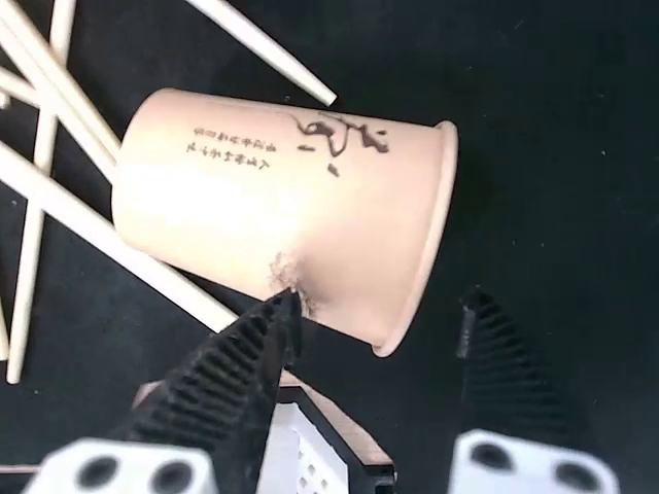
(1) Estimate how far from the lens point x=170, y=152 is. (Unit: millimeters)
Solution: Close to 145 millimeters.
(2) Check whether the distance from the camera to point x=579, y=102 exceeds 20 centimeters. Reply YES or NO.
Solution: NO
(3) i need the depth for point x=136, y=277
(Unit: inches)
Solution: Depth: 7.7 inches.
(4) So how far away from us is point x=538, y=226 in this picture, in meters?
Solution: Around 0.186 meters.
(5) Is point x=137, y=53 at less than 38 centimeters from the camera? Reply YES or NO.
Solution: YES
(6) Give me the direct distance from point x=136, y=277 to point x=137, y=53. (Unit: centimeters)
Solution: That's roughly 8.7 centimeters.
